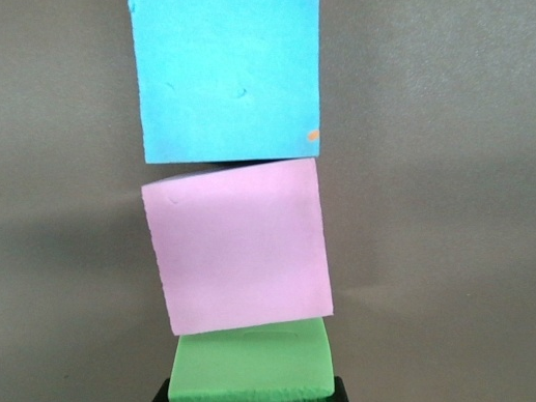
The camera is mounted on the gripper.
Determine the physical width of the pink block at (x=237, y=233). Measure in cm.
5.8 centimetres

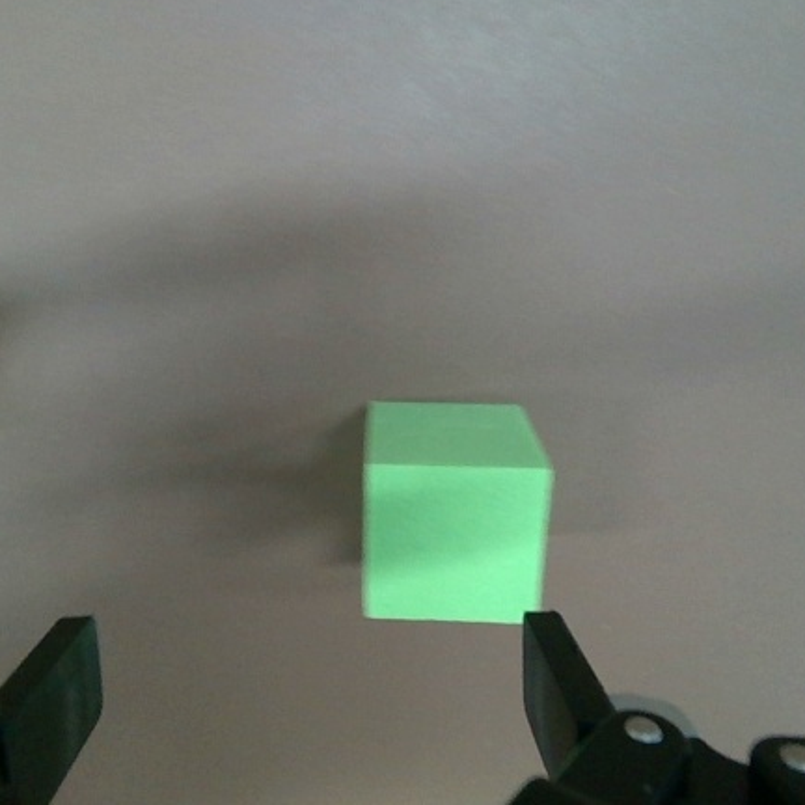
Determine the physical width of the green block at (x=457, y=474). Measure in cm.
6.0 centimetres

